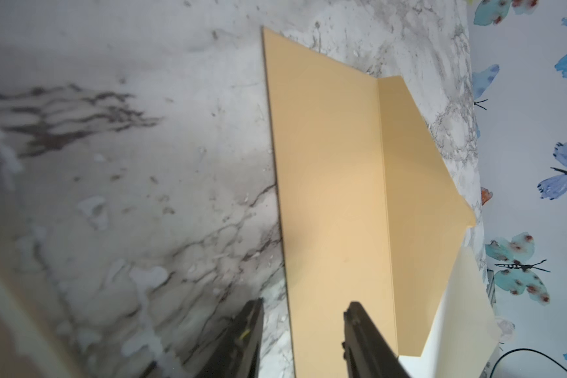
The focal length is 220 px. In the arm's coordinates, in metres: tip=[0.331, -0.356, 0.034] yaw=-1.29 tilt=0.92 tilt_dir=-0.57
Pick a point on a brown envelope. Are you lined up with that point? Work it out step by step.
Brown envelope: pixel (378, 216)
Spot straight below the gripper: (273, 296)
Error right in the picture ≈ 0.102 m
Error up in the picture ≈ 0.033 m
Picture right, in the arm's axes = (cos(yaw), sin(yaw)) = (cos(-1.29), sin(-1.29)) = (0.277, -0.961)
Picture up, in the arm's axes = (-sin(yaw), cos(yaw)) = (0.961, 0.277)
Move = error right × picture right + error up × picture up = 0.102 × (0.277, -0.961) + 0.033 × (0.961, 0.277) = (0.060, -0.089) m
Goal = tip + move = (0.331, -0.356) + (0.060, -0.089) = (0.391, -0.445) m
Distance to move = √(0.060² + (-0.089)²) = 0.107 m
Lined up (within 0.02 m)? 0.107 ≥ 0.02, so no
